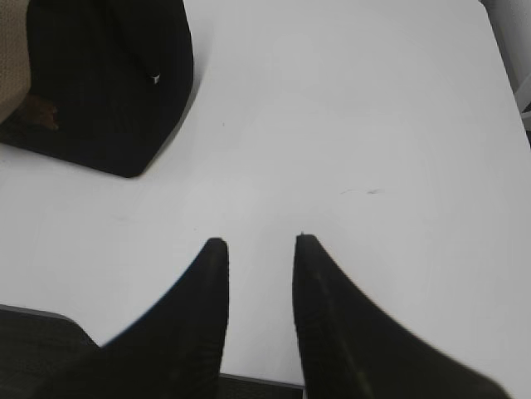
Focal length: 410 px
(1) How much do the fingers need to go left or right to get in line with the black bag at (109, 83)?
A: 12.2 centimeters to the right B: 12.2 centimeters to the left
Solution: B
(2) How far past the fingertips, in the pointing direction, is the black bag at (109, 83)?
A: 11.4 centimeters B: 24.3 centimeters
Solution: B
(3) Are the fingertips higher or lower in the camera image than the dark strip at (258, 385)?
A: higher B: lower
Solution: A
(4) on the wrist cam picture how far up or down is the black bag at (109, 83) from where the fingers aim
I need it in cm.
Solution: 1.0 centimeters up
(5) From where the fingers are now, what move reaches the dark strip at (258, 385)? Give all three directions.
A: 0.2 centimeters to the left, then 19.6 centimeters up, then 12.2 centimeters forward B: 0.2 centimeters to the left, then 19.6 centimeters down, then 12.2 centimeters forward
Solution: B
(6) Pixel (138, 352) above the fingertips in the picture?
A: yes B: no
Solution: B
